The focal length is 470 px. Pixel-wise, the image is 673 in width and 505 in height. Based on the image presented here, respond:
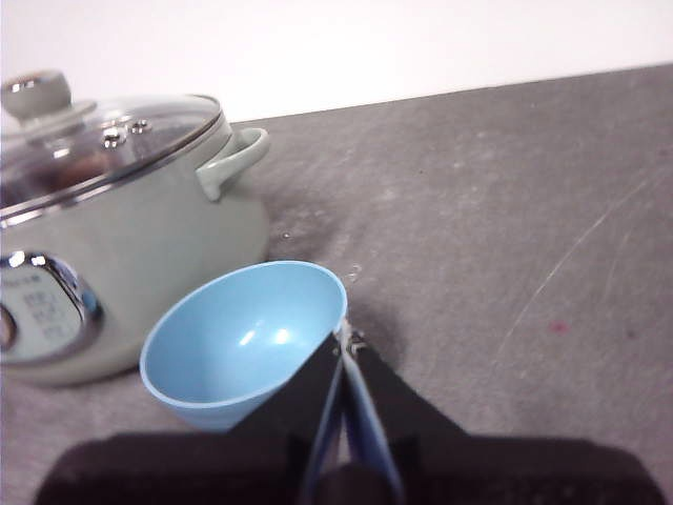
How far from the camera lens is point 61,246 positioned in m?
0.274

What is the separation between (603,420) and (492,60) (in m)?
0.599

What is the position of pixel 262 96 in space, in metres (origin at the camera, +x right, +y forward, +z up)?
(-0.147, 0.847, 0.276)

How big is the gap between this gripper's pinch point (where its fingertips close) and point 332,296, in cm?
15.6

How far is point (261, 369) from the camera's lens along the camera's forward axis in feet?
1.000

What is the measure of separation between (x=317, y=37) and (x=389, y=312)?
0.577 meters

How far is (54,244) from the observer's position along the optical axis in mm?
272

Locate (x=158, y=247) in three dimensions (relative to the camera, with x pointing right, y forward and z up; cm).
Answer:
(-11.9, 30.2, 0.2)

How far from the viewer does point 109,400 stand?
32.8cm

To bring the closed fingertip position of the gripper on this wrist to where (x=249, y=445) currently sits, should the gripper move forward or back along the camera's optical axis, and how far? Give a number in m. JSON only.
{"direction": "back", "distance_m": 0.078}

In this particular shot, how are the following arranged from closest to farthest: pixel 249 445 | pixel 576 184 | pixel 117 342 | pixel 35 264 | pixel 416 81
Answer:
pixel 249 445
pixel 35 264
pixel 117 342
pixel 576 184
pixel 416 81

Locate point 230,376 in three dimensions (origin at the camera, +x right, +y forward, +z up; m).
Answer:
(-0.073, 0.304, -0.080)

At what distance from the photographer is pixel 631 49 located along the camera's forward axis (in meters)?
0.638

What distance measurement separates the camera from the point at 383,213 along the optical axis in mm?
461

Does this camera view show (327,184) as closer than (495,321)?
No

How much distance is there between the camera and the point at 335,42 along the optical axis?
0.755m

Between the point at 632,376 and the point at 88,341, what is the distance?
312 mm

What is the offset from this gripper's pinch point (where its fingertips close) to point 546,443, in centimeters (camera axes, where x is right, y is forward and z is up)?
(2.5, -7.6, 0.3)

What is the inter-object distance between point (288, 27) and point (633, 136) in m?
0.535

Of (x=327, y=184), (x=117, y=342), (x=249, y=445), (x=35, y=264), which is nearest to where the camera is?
(x=249, y=445)

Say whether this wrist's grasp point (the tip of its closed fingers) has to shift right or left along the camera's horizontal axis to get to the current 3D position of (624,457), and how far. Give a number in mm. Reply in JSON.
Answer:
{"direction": "right", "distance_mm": 33}

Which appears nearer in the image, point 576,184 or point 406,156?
point 576,184

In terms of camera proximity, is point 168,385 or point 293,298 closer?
point 168,385

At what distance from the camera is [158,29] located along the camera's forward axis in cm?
83.1

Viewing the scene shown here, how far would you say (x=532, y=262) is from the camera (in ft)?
1.124

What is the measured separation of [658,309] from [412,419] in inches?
10.26

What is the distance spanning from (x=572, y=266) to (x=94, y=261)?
0.309 metres
